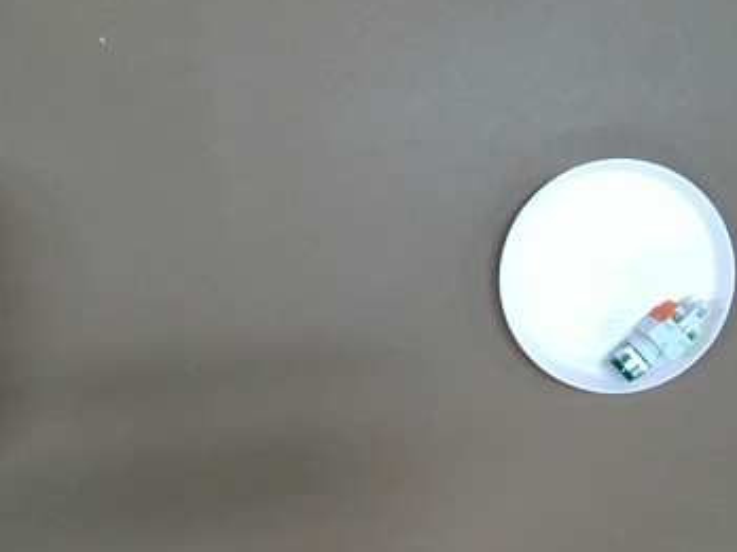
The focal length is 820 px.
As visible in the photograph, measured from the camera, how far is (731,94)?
0.64 metres

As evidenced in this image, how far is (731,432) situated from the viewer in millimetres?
665

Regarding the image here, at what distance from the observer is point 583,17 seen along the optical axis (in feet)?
2.10

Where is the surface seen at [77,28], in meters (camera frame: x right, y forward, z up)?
(-0.229, 0.648, 0.195)

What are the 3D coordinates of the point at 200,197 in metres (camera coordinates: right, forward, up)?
(-0.134, 0.658, 0.062)

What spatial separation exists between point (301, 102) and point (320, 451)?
0.929 feet

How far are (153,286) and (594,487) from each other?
397mm

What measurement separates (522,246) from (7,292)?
418mm

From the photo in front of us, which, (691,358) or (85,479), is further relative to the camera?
(85,479)

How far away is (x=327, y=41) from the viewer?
2.116 feet

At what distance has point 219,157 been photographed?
25.77 inches

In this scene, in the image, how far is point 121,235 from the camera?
662mm

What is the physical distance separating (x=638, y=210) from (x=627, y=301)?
7.3 cm

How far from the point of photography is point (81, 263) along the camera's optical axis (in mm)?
665

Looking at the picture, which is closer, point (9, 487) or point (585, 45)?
point (585, 45)

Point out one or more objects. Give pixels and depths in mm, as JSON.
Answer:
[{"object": "pink plate", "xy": [594, 259], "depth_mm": 650}]

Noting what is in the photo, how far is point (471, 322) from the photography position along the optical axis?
66.2cm
